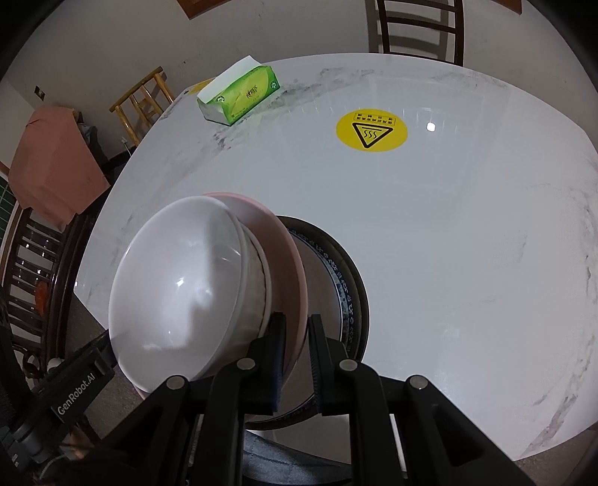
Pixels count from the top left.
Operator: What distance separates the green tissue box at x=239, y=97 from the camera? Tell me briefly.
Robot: Looks like 31.3 centimetres.
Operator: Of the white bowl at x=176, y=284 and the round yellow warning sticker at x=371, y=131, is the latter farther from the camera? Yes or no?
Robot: Yes.
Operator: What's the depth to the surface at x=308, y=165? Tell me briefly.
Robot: Close to 26.4 centimetres.
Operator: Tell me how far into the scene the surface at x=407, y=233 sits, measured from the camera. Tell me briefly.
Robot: Depth: 20.2 centimetres.
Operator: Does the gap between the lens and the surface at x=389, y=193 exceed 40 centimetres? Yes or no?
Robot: No.
